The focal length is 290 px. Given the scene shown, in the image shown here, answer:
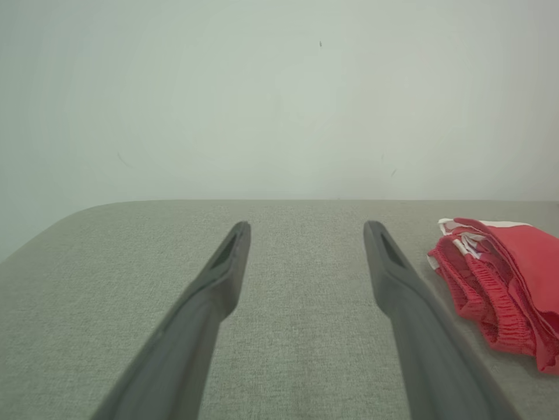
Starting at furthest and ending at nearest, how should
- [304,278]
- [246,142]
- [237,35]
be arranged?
[246,142] > [237,35] > [304,278]

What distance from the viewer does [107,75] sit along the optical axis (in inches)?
21.92

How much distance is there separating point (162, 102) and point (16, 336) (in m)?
0.462

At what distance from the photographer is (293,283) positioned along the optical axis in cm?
27.4

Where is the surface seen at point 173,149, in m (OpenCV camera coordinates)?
(-0.219, -0.126, 0.612)

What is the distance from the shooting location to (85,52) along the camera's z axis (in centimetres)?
54.2

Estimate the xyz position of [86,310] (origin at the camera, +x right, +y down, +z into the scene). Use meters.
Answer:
(-0.174, 0.091, 0.260)

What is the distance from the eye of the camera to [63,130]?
59.8cm

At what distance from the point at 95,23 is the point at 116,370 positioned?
588mm

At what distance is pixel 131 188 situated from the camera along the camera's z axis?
0.647 m

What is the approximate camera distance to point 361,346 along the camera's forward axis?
0.698 feet

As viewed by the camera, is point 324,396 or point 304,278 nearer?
point 324,396

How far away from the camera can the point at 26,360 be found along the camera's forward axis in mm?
218

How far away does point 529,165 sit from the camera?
0.617m

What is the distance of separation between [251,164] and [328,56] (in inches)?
10.26

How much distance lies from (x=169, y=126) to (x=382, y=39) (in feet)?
1.478

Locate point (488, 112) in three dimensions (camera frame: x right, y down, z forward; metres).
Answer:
(0.456, -0.215, 0.571)

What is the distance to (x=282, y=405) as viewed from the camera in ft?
0.595

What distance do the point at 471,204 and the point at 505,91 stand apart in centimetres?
30.4

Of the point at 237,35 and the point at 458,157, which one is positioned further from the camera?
the point at 458,157

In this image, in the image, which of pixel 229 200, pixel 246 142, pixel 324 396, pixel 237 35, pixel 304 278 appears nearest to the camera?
pixel 324 396

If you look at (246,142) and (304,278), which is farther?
(246,142)

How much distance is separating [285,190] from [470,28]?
19.30 inches
